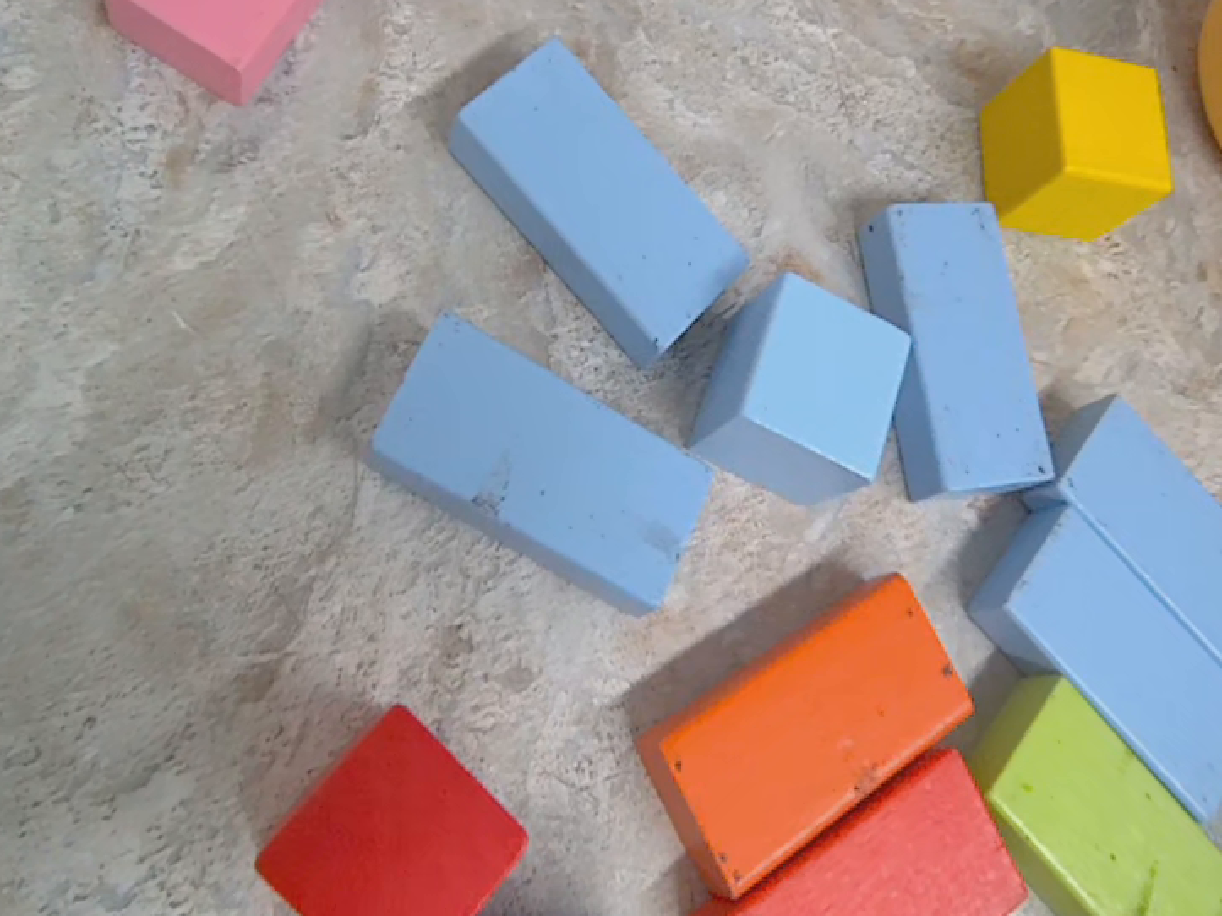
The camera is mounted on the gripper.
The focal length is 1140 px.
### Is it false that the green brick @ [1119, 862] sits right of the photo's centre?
No

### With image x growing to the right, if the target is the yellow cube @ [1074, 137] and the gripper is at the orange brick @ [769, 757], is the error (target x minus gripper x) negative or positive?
Positive

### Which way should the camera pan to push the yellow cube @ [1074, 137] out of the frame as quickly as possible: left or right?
Left

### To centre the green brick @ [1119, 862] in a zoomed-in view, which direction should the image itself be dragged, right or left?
Left

